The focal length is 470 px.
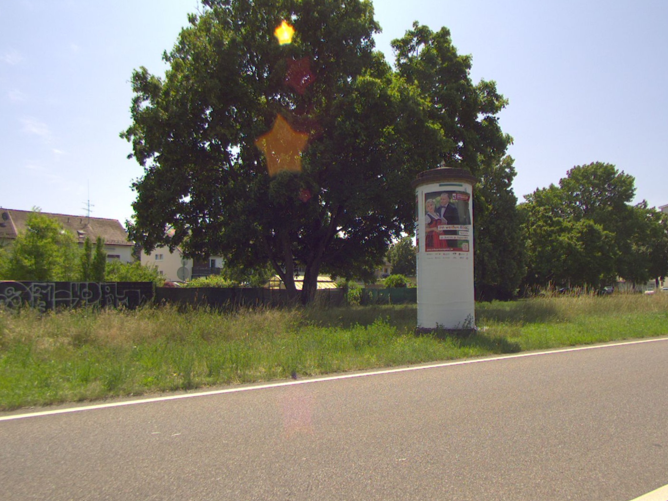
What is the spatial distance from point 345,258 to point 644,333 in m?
16.2

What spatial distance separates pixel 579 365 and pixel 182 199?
810 inches

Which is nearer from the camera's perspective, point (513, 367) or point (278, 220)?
point (513, 367)

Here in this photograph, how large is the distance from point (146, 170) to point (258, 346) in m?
15.1

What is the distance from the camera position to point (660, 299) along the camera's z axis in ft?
75.5

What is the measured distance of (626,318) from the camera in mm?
16226

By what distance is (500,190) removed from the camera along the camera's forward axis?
148 feet

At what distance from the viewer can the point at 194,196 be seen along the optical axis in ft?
78.2

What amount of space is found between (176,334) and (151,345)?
4.44ft

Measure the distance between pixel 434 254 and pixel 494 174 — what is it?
37506 millimetres

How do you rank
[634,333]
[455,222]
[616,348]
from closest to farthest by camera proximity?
[616,348], [455,222], [634,333]

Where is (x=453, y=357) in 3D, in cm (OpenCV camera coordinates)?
(220, 189, 870)

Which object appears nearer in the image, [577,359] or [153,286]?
[577,359]

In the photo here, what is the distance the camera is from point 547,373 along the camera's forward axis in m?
7.44

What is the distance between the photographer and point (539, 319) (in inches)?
618

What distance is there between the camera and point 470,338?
1041 cm

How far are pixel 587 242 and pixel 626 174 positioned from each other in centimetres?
2679

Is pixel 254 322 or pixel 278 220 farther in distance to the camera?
pixel 278 220

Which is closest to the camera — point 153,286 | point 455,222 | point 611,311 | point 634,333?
point 455,222

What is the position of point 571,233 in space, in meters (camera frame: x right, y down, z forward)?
(27.42, -1.86, 55.91)

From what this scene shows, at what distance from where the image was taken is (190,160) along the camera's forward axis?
69.2 feet

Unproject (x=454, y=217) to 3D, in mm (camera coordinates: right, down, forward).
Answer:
(2978, -779, 11813)

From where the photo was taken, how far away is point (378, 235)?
22.6 meters
